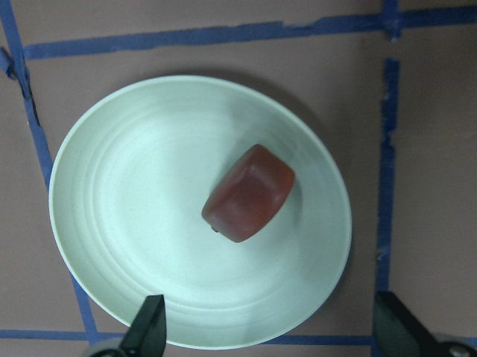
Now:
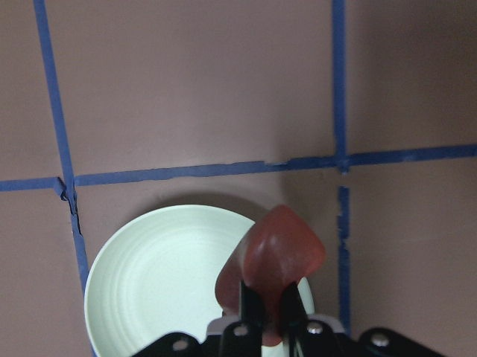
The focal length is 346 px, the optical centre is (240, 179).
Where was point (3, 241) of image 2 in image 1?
out of view
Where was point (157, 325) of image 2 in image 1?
[147, 241]
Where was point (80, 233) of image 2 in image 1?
[39, 125]
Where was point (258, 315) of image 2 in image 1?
on the gripper
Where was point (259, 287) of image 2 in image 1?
moved
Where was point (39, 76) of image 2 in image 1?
out of view
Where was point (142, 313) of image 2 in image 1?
[128, 227]
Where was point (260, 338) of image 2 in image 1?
on the gripper
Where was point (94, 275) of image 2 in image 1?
[59, 177]
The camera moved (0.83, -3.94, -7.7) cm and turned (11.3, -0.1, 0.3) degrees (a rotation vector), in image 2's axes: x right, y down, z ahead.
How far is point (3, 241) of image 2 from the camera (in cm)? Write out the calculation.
Match in image 1: out of view, so can't triangulate
Depth by eye ~ 33.2 cm
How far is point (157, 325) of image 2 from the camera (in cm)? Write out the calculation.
Match in image 1: (147, 241)
Lens distortion: small
With the camera's turn undone = (147, 241) rotated by (-11.3, 0.1, -0.3) degrees = (143, 315)
Parallax in x = 143 - 157 = -14 px
Pixels from centre = 143 - 240 = -97 px
Depth = (focal length * move right - pixels from centre * move ahead) / parallax = (346 * 0.83 - (-97) * (-7.7)) / (-14) = (287.18 - 746.9) / (-14) = -459.72 / (-14) = 32.8 cm
